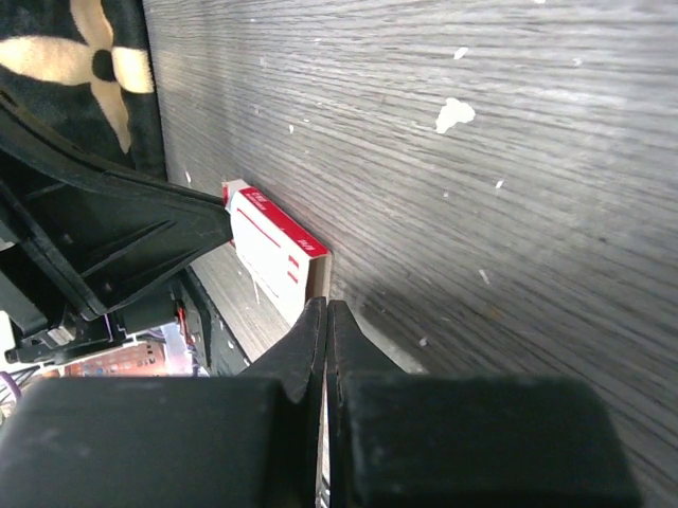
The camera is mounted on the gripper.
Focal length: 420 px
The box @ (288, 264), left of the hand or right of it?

left

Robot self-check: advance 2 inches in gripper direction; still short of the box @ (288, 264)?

no

